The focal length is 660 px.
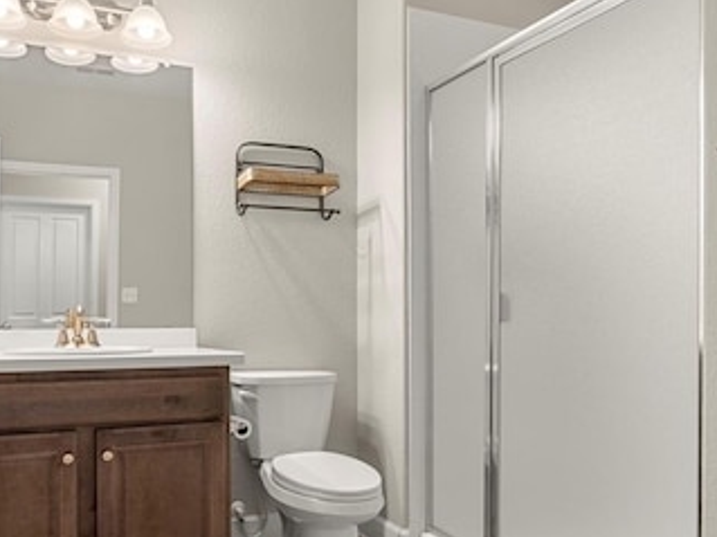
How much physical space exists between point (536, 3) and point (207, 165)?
1579mm

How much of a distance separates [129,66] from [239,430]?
4.78 ft

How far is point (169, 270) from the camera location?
254 cm

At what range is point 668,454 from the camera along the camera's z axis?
5.77 feet

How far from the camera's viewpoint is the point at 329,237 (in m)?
2.86

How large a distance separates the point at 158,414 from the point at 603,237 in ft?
4.60

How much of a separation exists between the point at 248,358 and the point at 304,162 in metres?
0.85

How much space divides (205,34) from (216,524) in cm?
187

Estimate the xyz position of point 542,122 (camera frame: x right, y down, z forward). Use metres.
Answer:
(0.56, -0.45, 2.24)

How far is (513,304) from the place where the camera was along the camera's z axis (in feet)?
7.54

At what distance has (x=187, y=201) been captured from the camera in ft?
8.48

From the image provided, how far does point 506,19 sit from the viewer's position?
9.76 ft

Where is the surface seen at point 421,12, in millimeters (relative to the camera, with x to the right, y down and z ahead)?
(223, -994, 2731)

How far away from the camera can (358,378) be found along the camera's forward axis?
2866 mm

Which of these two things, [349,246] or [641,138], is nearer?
[641,138]

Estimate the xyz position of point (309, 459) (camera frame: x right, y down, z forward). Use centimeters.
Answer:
(-18, 66, 225)

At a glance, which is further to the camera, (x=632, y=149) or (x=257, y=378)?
(x=257, y=378)

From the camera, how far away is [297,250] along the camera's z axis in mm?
2780

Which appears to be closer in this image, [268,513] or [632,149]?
[632,149]

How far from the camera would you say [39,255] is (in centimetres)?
234

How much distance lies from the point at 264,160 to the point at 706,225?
168cm

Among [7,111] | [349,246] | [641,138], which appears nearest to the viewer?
[641,138]

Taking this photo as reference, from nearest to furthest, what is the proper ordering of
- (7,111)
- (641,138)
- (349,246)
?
(641,138) < (7,111) < (349,246)
